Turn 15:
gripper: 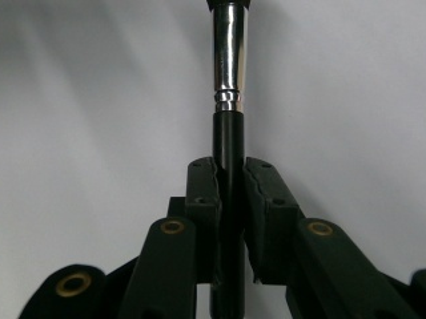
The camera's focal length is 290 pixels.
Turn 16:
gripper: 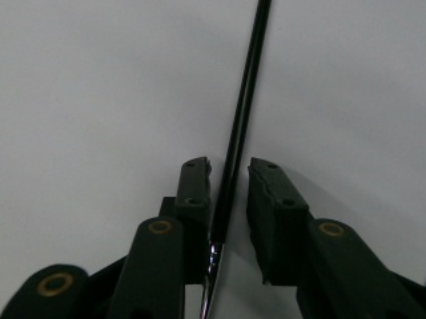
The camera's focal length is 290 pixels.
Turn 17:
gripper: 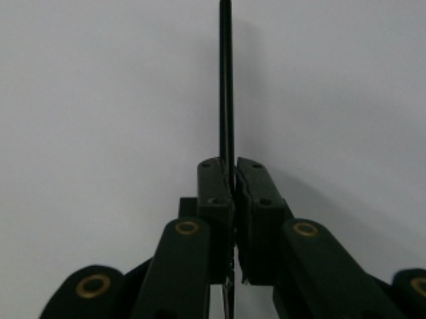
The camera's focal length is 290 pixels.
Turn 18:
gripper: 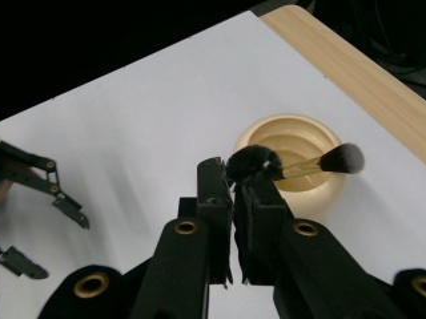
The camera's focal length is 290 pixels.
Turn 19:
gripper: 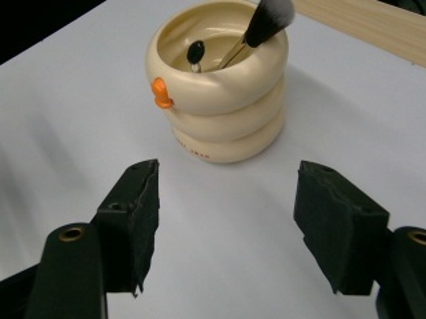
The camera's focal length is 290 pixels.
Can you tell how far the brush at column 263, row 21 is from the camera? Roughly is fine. ~7 inches
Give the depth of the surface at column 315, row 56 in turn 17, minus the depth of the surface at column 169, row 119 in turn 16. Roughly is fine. 1 inch
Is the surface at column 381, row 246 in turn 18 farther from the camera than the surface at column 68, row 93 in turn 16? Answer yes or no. yes
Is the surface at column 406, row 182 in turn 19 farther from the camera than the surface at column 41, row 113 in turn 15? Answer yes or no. yes
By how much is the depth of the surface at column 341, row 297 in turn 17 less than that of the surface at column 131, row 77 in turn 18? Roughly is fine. 17 inches
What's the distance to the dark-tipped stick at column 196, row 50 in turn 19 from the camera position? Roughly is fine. ~6 inches
